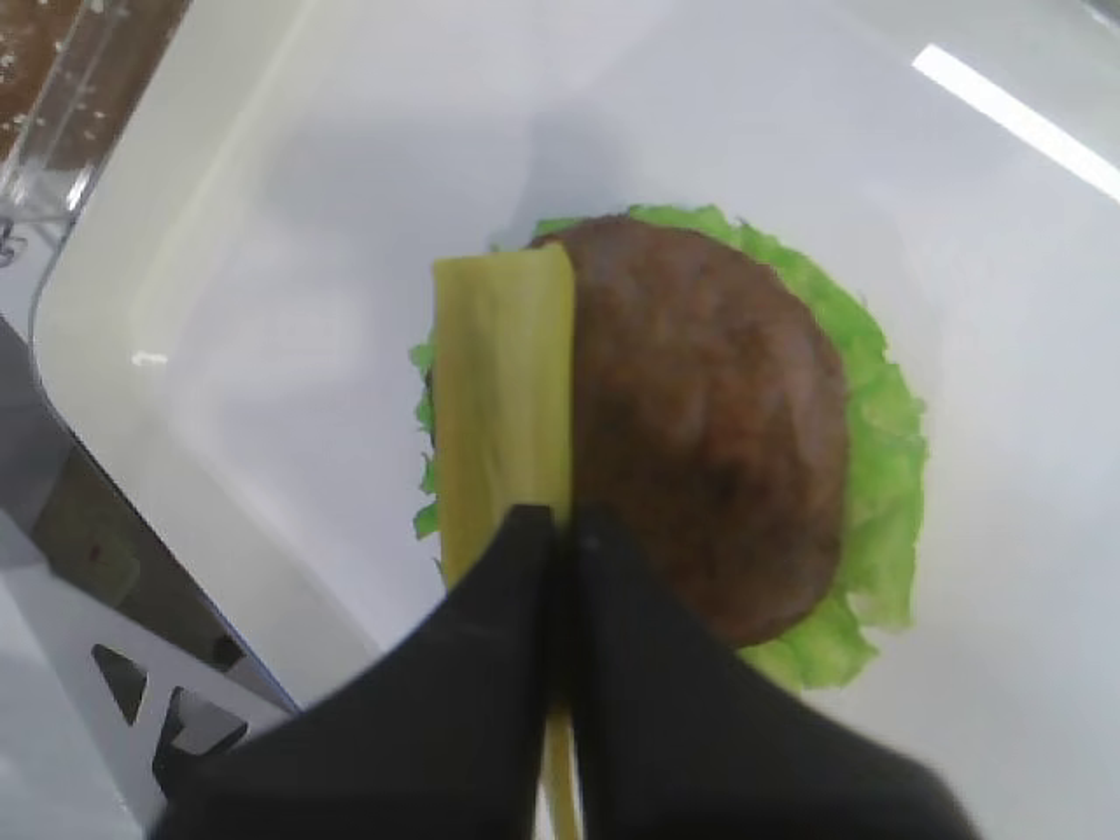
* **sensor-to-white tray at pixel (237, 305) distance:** 26 cm
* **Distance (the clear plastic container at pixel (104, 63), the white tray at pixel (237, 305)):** 7 cm
